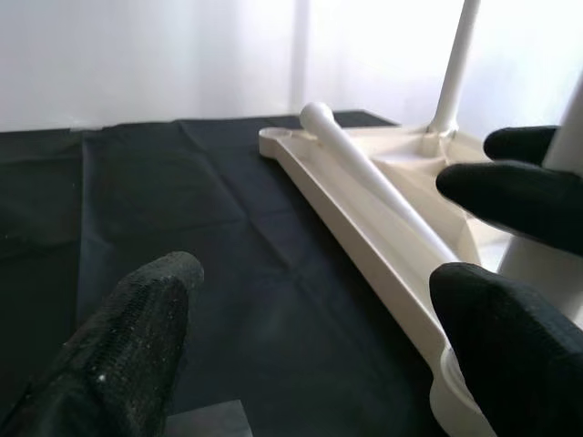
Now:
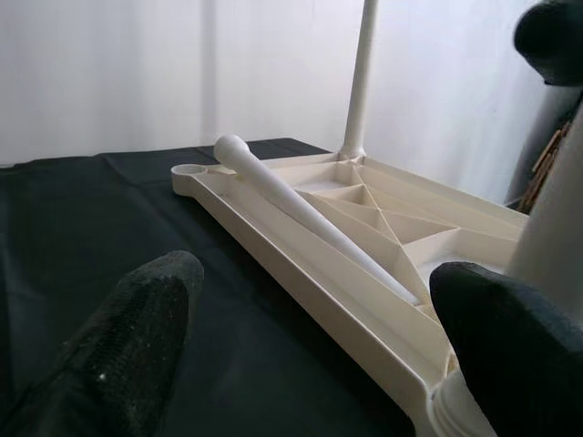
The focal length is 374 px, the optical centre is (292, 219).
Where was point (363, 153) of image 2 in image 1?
[455, 127]
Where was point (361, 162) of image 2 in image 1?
[451, 136]
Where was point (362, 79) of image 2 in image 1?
[462, 40]
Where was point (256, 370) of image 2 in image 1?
[316, 353]
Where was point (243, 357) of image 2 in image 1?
[304, 337]
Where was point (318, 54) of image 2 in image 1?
[413, 12]
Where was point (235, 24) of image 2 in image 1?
out of view
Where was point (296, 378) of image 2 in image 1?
[357, 368]
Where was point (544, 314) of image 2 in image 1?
on the gripper
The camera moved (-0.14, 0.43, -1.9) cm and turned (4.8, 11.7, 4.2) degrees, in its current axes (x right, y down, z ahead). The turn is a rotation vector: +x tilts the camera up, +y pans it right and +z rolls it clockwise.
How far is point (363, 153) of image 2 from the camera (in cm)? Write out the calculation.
In image 1: (455, 127)
Lens distortion: small
Without the rotation = (455, 127) rotated by (-4.8, -11.7, -4.2) degrees = (363, 156)
Parallax in y = 156 - 153 = 3 px, too small to triangulate
Depth ~ 63.1 cm
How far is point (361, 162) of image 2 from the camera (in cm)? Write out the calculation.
In image 1: (451, 136)
Lens distortion: small
Without the rotation = (451, 136) rotated by (-4.8, -11.7, -4.2) degrees = (361, 165)
Parallax in y = 165 - 162 = 3 px, too small to triangulate
Depth ~ 61.8 cm
